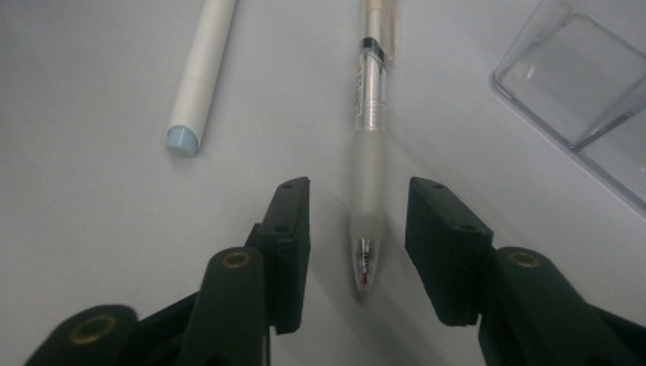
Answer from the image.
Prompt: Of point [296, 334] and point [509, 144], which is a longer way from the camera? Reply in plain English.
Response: Between point [509, 144] and point [296, 334], the one that lies farther from the camera is point [509, 144].

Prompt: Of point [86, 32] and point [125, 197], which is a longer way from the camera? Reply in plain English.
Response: Between point [125, 197] and point [86, 32], the one that lies farther from the camera is point [86, 32].

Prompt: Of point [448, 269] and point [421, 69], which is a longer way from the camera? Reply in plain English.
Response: Between point [421, 69] and point [448, 269], the one that lies farther from the camera is point [421, 69].

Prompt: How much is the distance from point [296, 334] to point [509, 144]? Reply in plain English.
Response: The real-world distance between point [296, 334] and point [509, 144] is approximately 10.5 centimetres.

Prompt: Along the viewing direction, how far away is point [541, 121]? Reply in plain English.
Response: From the viewpoint of this photo, point [541, 121] is 12.9 centimetres away.

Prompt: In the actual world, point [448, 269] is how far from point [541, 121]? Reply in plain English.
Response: Point [541, 121] lies at a distance from point [448, 269] of about 9.1 centimetres.

